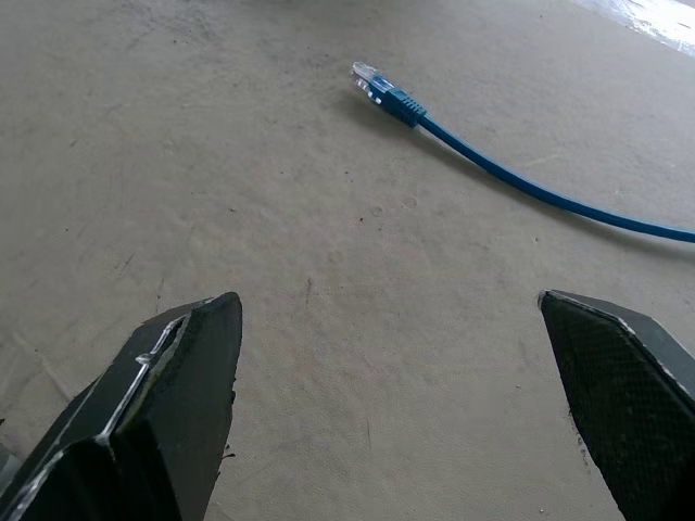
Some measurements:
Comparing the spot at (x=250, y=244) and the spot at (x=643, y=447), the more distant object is the spot at (x=250, y=244).
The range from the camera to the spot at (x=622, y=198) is 19.5 cm.
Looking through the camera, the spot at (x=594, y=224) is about 18.6 cm away.
